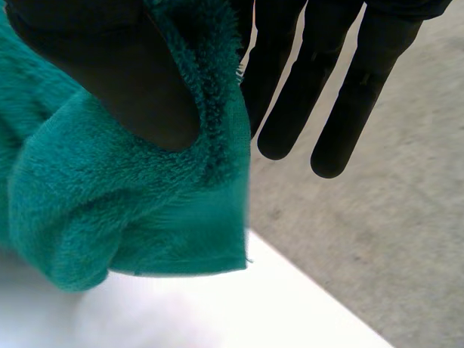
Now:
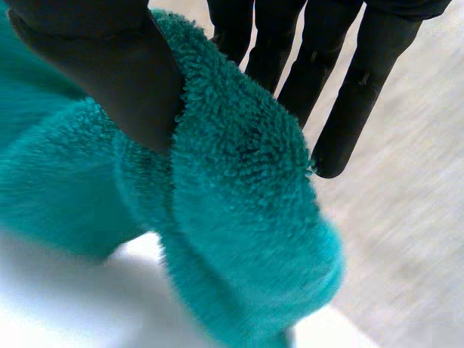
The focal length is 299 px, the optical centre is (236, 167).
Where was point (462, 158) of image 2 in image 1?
[415, 145]
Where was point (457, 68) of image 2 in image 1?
[416, 65]
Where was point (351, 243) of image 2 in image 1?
[321, 216]
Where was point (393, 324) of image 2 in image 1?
[352, 280]
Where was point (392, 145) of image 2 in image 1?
hidden
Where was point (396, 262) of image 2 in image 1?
[357, 231]
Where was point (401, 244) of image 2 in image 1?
[362, 216]
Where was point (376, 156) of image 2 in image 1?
hidden
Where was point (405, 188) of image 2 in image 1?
[367, 170]
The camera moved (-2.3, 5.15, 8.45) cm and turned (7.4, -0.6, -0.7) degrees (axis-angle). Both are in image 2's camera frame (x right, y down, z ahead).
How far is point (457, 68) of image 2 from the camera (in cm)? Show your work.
Match in image 1: (416, 65)
Lens distortion: small
Without the rotation = (416, 65) rotated by (-7.4, 0.6, 0.7) degrees = (415, 108)
Disparity in x = 415 - 457 = -42 px
Pixels from centre = 415 - 236 = 179 px
Depth = (focal length * move right - pixels from centre * move ahead) / disparity = (299 * (-2.3) - 179 * 8.45) / (-42) = (-687.7 - 1512.55) / (-42) = -2200.25 / (-42) = 52.4 cm
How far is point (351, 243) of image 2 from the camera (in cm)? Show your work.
Match in image 1: (321, 216)
Lens distortion: small
Without the rotation = (321, 216) rotated by (-7.4, 0.6, 0.7) degrees = (326, 258)
Disparity in x = 326 - 351 = -25 px
Pixels from centre = 326 - 236 = 90 px
Depth = (focal length * move right - pixels from centre * move ahead) / disparity = (299 * (-2.3) - 90 * 8.45) / (-25) = (-687.7 - 760.5) / (-25) = -1448.2 / (-25) = 57.9 cm
